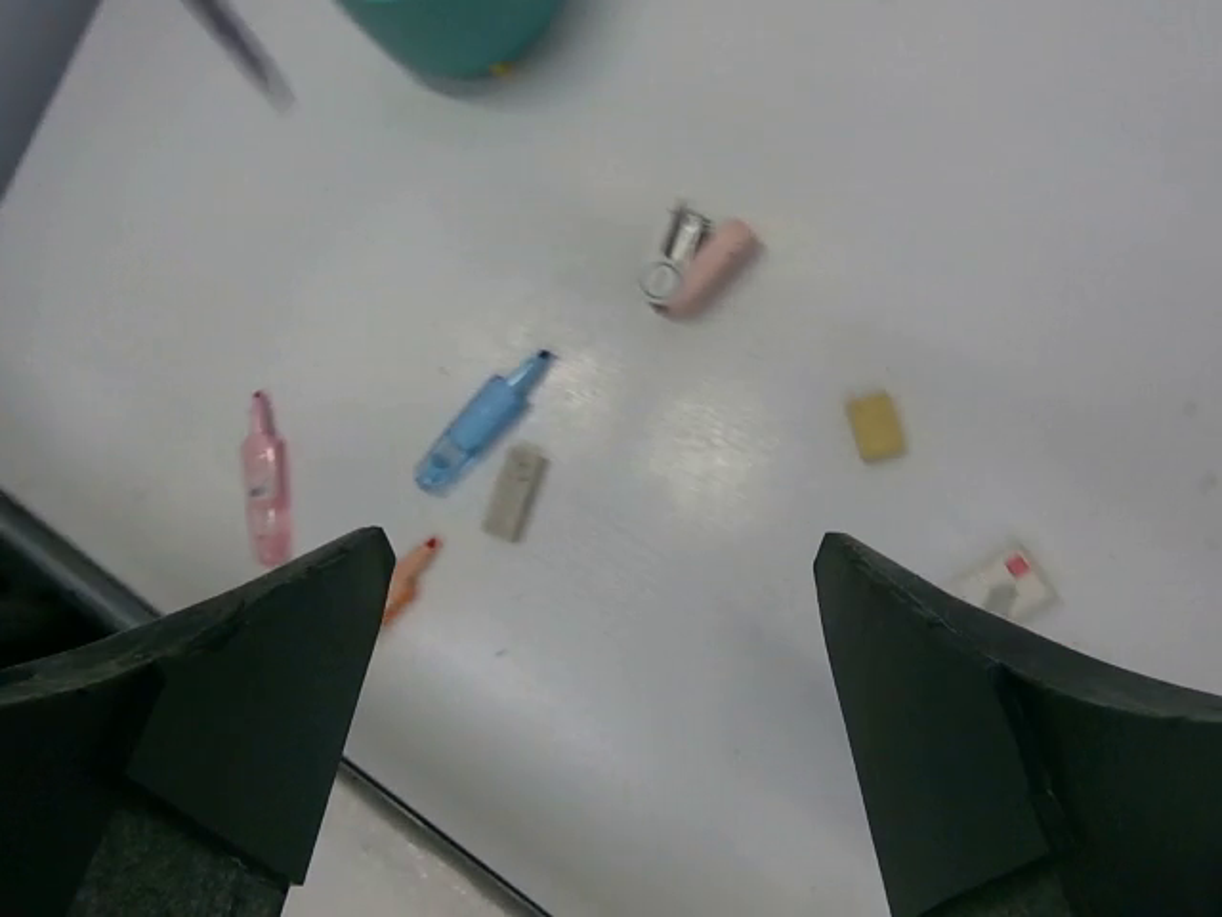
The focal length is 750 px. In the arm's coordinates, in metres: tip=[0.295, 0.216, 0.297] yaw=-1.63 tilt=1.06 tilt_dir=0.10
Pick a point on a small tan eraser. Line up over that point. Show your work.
Small tan eraser: at (875, 425)
Going straight down, the gripper lands at: (757, 568)
Error right in the picture ~ 0.065 m
Error up in the picture ~ 0.075 m
Picture right, in the arm's axes = (cos(yaw), sin(yaw)) = (cos(-1.63), sin(-1.63)) = (-0.059, -0.998)
Picture up, in the arm's axes = (-sin(yaw), cos(yaw)) = (0.998, -0.059)
Move = error right * picture right + error up * picture up = 0.065 * (-0.059, -0.998) + 0.075 * (0.998, -0.059) = (0.071, -0.069) m
Target = tip + move = (0.295, 0.216) + (0.071, -0.069) = (0.366, 0.147) m
Distance to move = sqrt(0.071**2 + (-0.069)**2) = 0.099 m
Lined up before the move (within 0.02 m)? 0.099 >= 0.02, so no
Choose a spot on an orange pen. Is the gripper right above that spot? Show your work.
Orange pen: at (417, 558)
Going straight down, the gripper lands at: (757, 568)
Error right in the picture ~ -0.205 m
Error up in the picture ~ 0.005 m
Picture right, in the arm's axes = (cos(yaw), sin(yaw)) = (cos(-1.63), sin(-1.63)) = (-0.059, -0.998)
Picture up, in the arm's axes = (-sin(yaw), cos(yaw)) = (0.998, -0.059)
Move = error right * picture right + error up * picture up = -0.205 * (-0.059, -0.998) + 0.005 * (0.998, -0.059) = (0.017, 0.204) m
Target = tip + move = (0.295, 0.216) + (0.017, 0.204) = (0.312, 0.420) m
Distance to move = sqrt(0.017**2 + 0.204**2) = 0.205 m
Lined up (within 0.02 m)? 0.205 >= 0.02, so no
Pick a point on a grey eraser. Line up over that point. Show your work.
Grey eraser: at (524, 467)
Going straight down, the gripper lands at: (757, 568)
Error right in the picture ~ -0.134 m
Error up in the picture ~ 0.059 m
Picture right, in the arm's axes = (cos(yaw), sin(yaw)) = (cos(-1.63), sin(-1.63)) = (-0.059, -0.998)
Picture up, in the arm's axes = (-sin(yaw), cos(yaw)) = (0.998, -0.059)
Move = error right * picture right + error up * picture up = -0.134 * (-0.059, -0.998) + 0.059 * (0.998, -0.059) = (0.067, 0.130) m
Target = tip + move = (0.295, 0.216) + (0.067, 0.130) = (0.362, 0.346) m
Distance to move = sqrt(0.067**2 + 0.130**2) = 0.146 m
Lined up before the move (within 0.02 m)? 0.146 >= 0.02, so no
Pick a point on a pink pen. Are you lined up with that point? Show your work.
Pink pen: at (264, 453)
Going straight down, the gripper lands at: (757, 568)
Error right in the picture ~ -0.319 m
Error up in the picture ~ 0.073 m
Picture right, in the arm's axes = (cos(yaw), sin(yaw)) = (cos(-1.63), sin(-1.63)) = (-0.059, -0.998)
Picture up, in the arm's axes = (-sin(yaw), cos(yaw)) = (0.998, -0.059)
Move = error right * picture right + error up * picture up = -0.319 * (-0.059, -0.998) + 0.073 * (0.998, -0.059) = (0.092, 0.314) m
Target = tip + move = (0.295, 0.216) + (0.092, 0.314) = (0.387, 0.530) m
Distance to move = sqrt(0.092**2 + 0.314**2) = 0.327 m
Lined up (within 0.02 m)? 0.327 >= 0.02, so no
